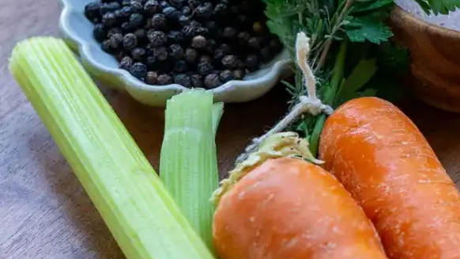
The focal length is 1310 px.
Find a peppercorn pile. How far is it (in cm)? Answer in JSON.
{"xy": [180, 28], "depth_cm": 44.5}
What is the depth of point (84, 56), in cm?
43.9
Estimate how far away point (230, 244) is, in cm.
39.0
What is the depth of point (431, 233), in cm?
39.3
